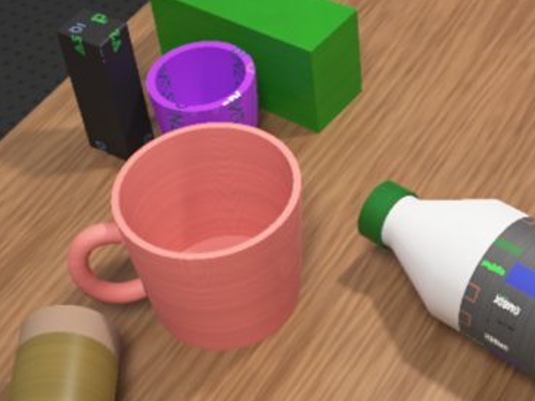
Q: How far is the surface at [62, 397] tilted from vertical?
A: around 70 deg
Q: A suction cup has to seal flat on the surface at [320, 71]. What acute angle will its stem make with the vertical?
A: around 90 deg
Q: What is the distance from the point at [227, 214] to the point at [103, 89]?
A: around 9.7 cm
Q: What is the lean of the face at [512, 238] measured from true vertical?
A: around 90 deg
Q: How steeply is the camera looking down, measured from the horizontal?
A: around 45 deg
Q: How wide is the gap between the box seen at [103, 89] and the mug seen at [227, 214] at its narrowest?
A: around 6.9 cm
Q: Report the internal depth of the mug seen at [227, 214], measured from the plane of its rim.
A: around 6.9 cm
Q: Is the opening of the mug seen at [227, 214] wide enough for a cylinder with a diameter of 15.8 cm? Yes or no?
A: no
